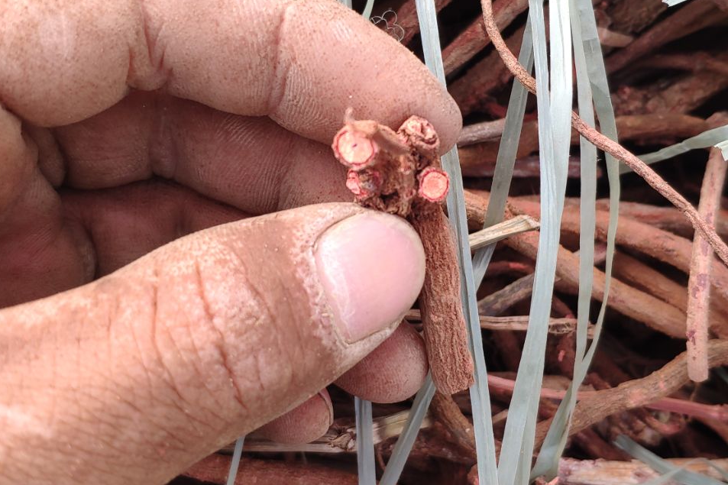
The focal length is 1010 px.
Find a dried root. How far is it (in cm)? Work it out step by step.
Position in the image: (421, 202)
Opposite edges: (371, 120), (466, 386)
Size in pixels = √((466 − 371)² + (386 − 120)²) = 282 px
Physical size ≈ 3.7 cm
Depth = focal length × physical size / size in pixels = 1010 × 3.7 / 282 = 13.3 cm
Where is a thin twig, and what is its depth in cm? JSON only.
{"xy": [656, 187], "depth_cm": 14.6}
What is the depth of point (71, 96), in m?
0.14
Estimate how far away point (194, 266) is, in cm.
11.8
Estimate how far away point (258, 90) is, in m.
0.15
